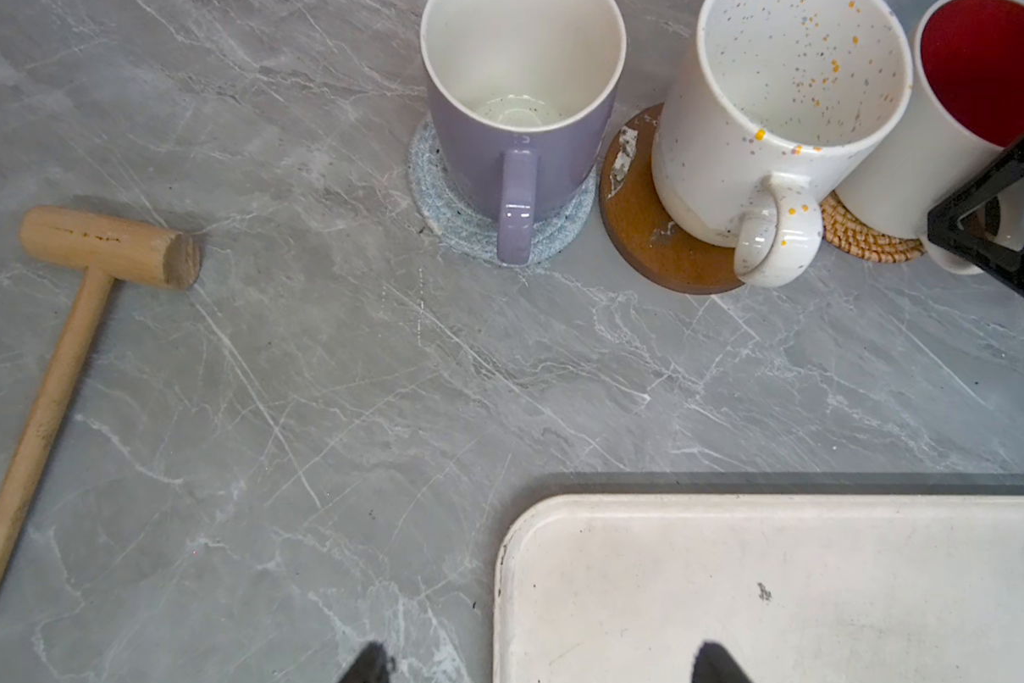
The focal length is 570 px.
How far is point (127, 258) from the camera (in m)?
0.27
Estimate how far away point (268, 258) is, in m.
0.30
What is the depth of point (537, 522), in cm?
27.1
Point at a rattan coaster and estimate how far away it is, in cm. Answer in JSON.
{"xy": [882, 248], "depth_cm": 32.3}
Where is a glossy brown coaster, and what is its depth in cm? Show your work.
Pixel: (679, 263)
Edges: (617, 135), (695, 294)
Apparent span = √((695 - 617)² + (294 - 135)²) = 177 px
Real span ≈ 9.6 cm
Depth = focal length · real span / apparent span = 570 · 9.6 / 177 = 30.9 cm
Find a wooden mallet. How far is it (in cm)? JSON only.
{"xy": [120, 248], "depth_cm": 27.1}
